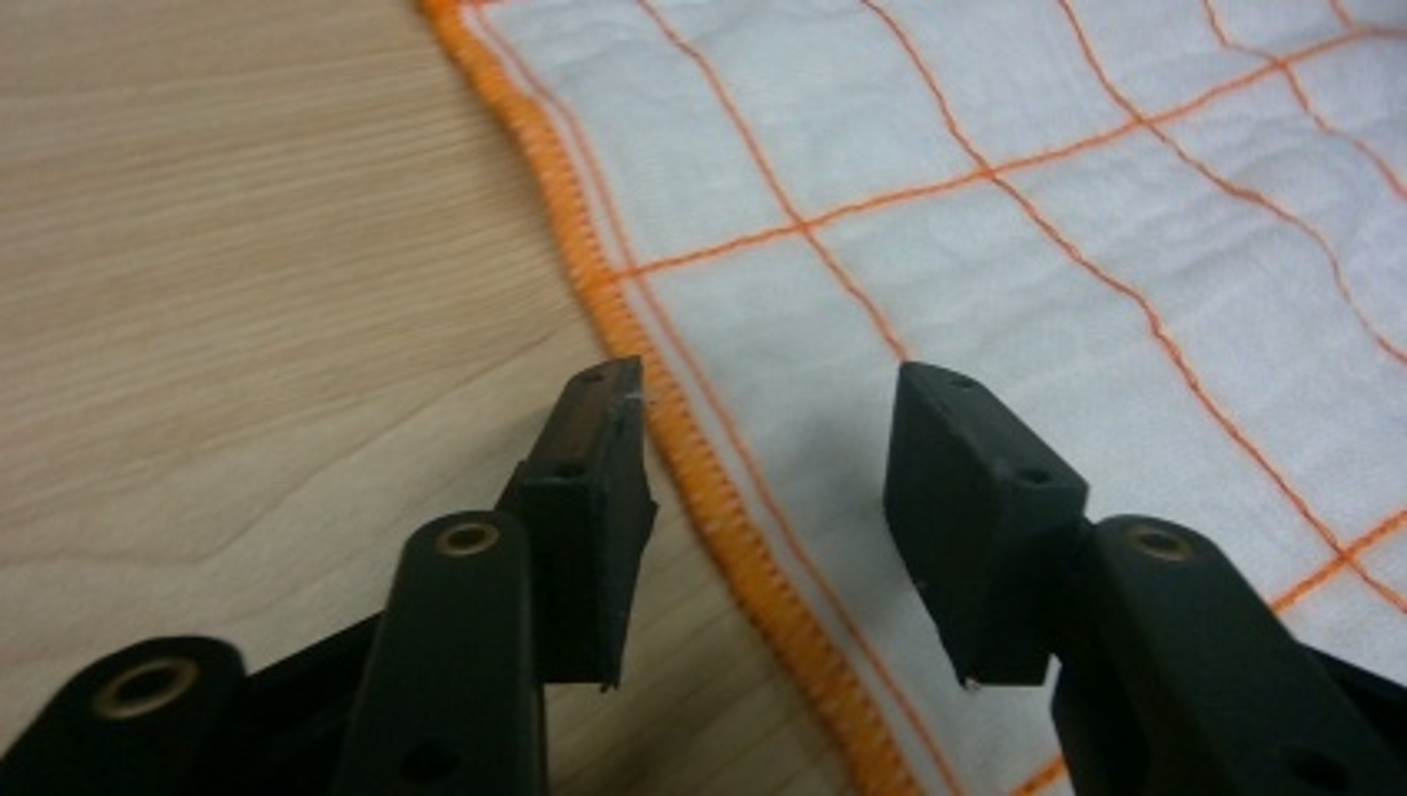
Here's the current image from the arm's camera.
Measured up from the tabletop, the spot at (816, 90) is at 0.000 meters.
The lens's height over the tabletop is 0.105 meters.
